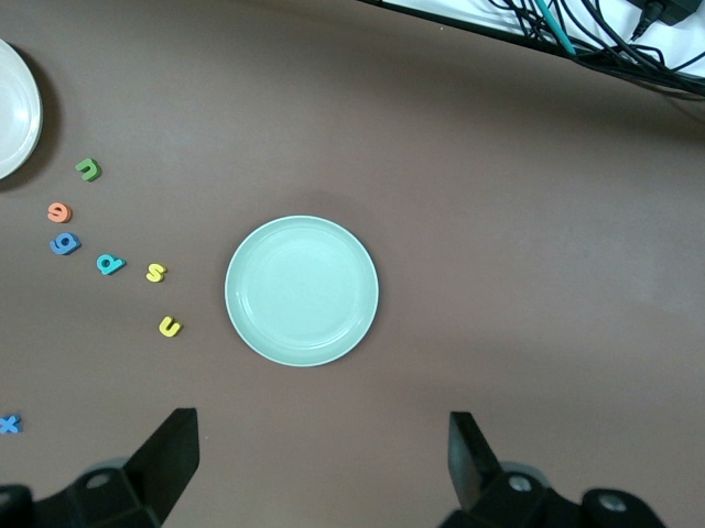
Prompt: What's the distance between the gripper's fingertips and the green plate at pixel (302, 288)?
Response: About 413 mm

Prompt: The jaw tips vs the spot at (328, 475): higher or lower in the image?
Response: Higher

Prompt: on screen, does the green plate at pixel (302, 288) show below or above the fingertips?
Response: Above

